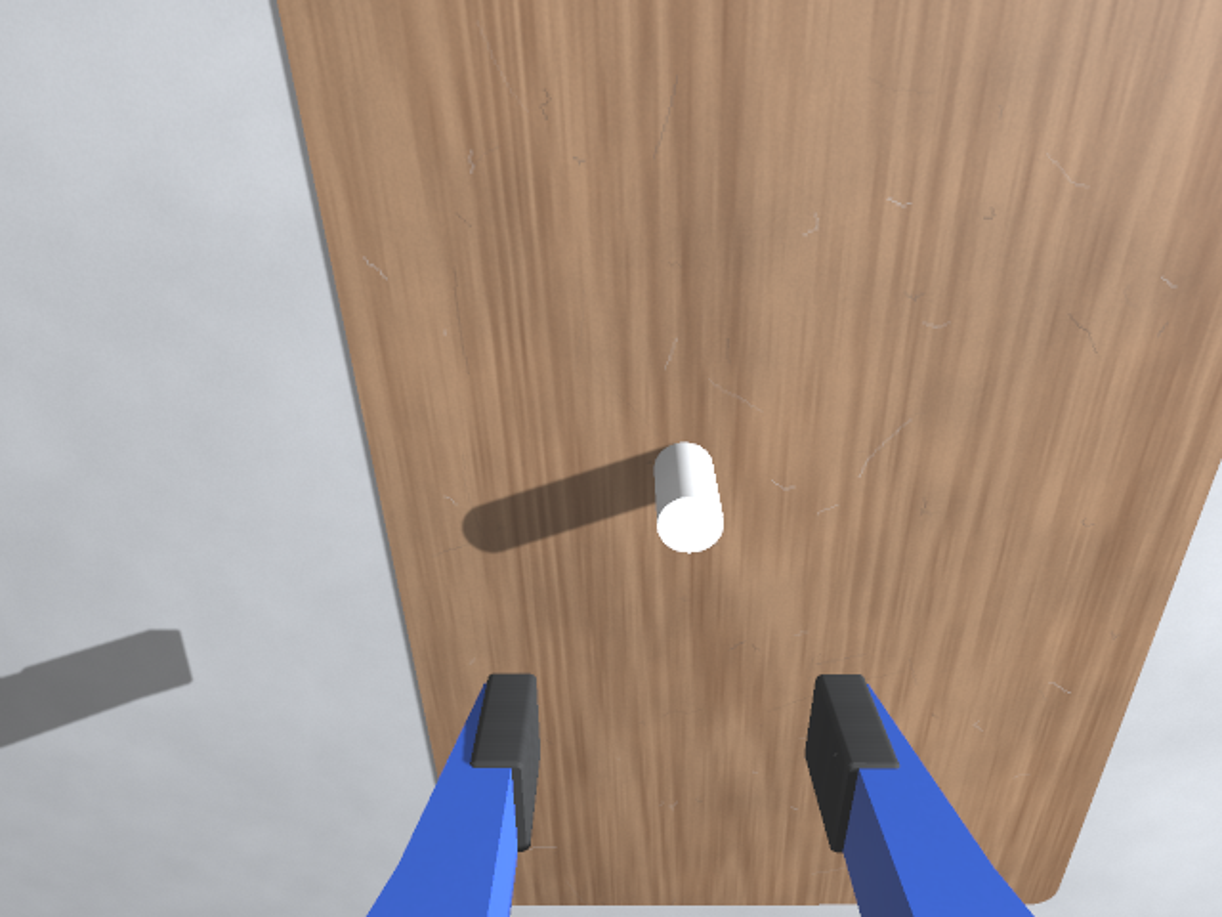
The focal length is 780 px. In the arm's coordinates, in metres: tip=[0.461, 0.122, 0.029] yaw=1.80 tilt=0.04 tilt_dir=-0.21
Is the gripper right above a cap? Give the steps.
Cap: pixel (686, 499)
Where the gripper would land: (661, 529)
Offset right in the picture: about 0.006 m
Offset up in the picture: about 0.008 m
Picture right, in the arm's axes = (cos(yaw), sin(yaw)) = (cos(1.80), sin(1.80)) = (-0.227, 0.974)
Picture up, in the arm's axes = (-sin(yaw), cos(yaw)) = (-0.974, -0.227)
Move = offset right * picture right + offset up * picture up = 0.006 * (-0.227, 0.974) + 0.008 * (-0.974, -0.227) = (-0.009, 0.004) m
Goal = tip + move = (0.461, 0.122) + (-0.009, 0.004) = (0.452, 0.126) m
Distance to move = sqrt((-0.009)^2 + 0.004^2) = 0.010 m
Lined up (within 0.02 m)? 0.010 < 0.02, so yes
